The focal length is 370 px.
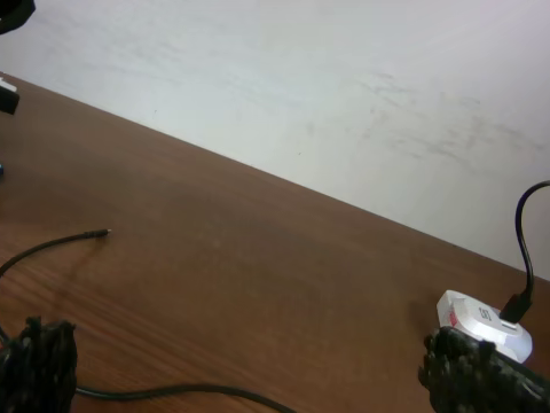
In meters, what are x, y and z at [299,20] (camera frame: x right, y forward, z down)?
(0.035, 0.541, -0.271)

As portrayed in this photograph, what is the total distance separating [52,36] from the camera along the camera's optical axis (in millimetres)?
638

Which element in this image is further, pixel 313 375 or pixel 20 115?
pixel 20 115

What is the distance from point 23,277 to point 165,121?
0.411 meters

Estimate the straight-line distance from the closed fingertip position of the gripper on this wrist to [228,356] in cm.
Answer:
22.2

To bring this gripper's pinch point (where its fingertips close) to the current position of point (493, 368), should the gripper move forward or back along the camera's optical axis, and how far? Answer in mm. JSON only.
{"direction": "back", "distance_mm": 21}

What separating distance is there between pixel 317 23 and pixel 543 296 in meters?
0.512

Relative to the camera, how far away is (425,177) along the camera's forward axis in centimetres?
58.7

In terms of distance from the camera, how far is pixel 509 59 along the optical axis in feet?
1.646

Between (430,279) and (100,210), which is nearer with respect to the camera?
(100,210)

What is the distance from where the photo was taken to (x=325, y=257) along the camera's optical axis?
1.529 feet

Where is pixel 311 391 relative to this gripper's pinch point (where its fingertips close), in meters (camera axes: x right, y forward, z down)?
(0.033, 0.198, 0.111)

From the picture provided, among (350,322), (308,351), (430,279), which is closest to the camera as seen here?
(308,351)

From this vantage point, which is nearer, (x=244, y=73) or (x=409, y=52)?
(x=409, y=52)

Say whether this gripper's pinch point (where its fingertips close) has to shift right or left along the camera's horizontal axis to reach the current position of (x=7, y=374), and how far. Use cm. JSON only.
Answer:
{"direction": "left", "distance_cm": 4.5}

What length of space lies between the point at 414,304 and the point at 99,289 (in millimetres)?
339

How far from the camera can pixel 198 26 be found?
576 millimetres

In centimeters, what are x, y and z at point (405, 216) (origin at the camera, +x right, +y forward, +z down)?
(21.2, 62.0, 1.6)

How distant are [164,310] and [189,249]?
0.093 meters

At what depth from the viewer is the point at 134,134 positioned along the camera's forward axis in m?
0.617

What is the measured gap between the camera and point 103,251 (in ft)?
1.163

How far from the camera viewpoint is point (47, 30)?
2.087ft

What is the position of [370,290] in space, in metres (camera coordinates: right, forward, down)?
(0.110, 0.434, 0.097)

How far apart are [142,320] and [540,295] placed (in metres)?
0.556

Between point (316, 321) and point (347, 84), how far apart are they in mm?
361

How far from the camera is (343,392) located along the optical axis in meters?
0.301

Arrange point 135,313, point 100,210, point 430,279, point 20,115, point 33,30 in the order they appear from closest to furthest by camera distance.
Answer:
point 135,313
point 100,210
point 430,279
point 20,115
point 33,30
